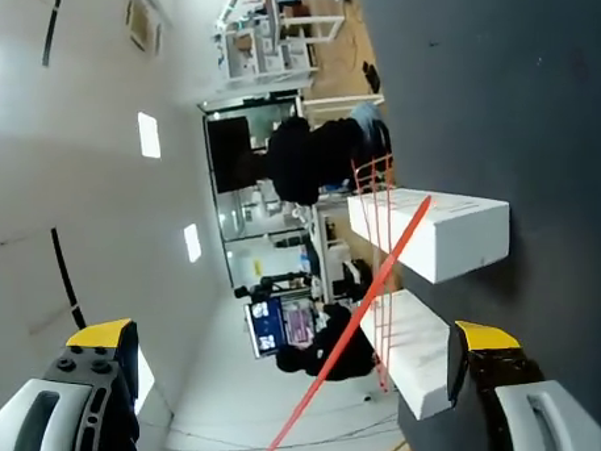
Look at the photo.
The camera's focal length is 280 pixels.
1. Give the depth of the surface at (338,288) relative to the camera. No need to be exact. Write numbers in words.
three hundred fifty-three centimetres
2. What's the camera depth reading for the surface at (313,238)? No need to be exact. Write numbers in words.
two hundred eighteen centimetres
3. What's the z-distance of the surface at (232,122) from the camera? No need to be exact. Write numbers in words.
two hundred ten centimetres
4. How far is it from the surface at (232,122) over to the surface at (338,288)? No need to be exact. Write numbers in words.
two hundred forty-two centimetres
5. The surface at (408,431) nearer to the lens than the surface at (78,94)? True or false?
true
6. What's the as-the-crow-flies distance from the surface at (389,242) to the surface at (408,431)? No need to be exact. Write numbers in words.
sixty-three centimetres
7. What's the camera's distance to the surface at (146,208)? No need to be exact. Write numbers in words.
three hundred twelve centimetres
